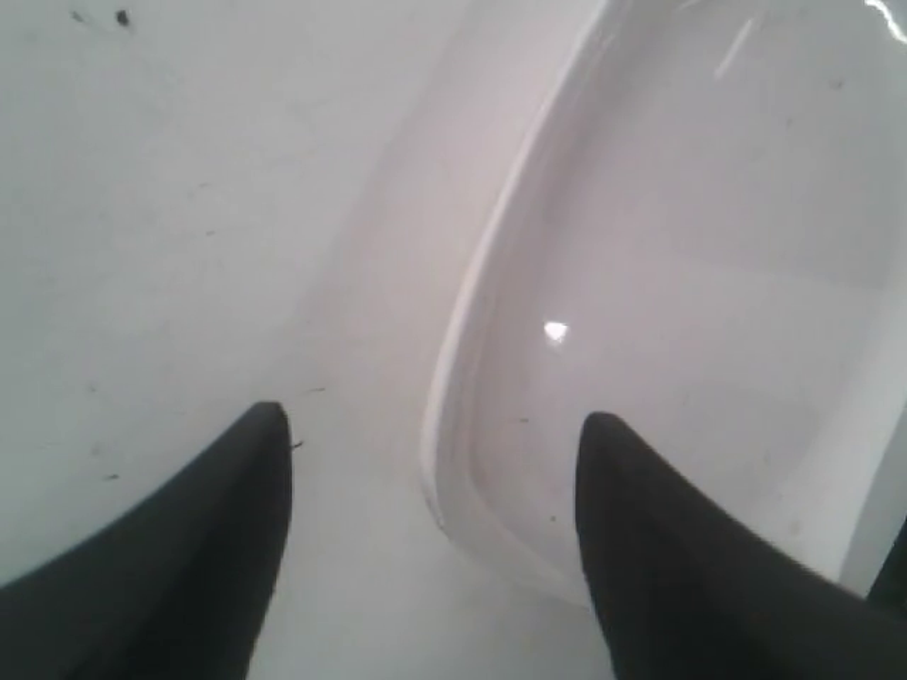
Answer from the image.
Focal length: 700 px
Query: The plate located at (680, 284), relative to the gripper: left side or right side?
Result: right
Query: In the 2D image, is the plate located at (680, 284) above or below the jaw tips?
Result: above
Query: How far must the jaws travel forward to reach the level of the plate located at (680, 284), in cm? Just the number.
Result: 13.1
